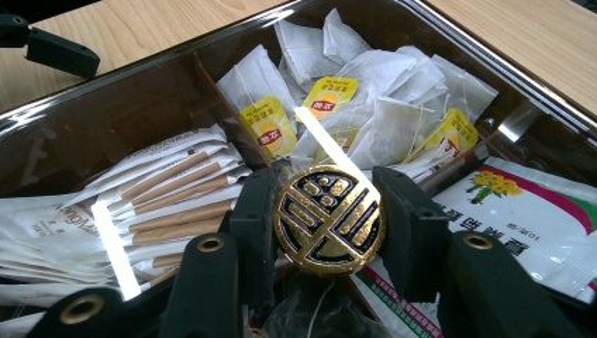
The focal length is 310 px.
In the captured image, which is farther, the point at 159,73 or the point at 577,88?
the point at 577,88

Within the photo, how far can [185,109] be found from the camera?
18.4cm

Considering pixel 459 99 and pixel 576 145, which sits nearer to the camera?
pixel 576 145

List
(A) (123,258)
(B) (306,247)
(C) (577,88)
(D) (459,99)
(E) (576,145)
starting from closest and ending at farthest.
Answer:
(B) (306,247) < (A) (123,258) < (E) (576,145) < (D) (459,99) < (C) (577,88)

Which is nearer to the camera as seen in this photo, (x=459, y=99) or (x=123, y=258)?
(x=123, y=258)

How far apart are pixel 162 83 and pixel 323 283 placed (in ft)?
0.434

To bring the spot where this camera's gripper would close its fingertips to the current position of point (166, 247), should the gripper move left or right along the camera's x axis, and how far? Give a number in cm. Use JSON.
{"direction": "left", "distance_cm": 6.0}

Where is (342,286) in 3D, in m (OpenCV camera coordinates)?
(0.016, 0.042, 0.109)

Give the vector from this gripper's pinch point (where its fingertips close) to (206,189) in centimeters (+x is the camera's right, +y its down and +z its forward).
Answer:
(-5.1, 0.3, 2.8)

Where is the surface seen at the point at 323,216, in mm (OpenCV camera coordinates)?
(6, 12, 77)

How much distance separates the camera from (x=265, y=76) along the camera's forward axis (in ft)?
0.552

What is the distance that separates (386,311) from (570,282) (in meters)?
0.063

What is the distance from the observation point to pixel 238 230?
7.0cm

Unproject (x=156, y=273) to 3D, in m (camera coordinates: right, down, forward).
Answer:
(-0.051, 0.038, 0.110)

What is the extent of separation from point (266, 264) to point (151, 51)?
0.804ft

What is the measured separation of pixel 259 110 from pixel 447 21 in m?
0.112

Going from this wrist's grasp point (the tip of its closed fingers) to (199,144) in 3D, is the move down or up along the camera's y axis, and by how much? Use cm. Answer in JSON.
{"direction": "up", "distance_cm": 1.9}

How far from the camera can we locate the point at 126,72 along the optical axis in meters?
0.153

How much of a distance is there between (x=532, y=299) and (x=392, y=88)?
123 millimetres

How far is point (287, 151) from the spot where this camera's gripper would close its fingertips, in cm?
5.5

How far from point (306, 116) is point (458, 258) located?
4.50 inches

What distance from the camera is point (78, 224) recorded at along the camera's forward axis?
136mm

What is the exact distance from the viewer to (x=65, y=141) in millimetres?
157

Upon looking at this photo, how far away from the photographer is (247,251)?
0.070 meters

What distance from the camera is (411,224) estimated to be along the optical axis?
68mm

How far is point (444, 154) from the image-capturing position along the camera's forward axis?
0.437 ft

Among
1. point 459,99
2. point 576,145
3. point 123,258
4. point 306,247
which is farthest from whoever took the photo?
point 459,99
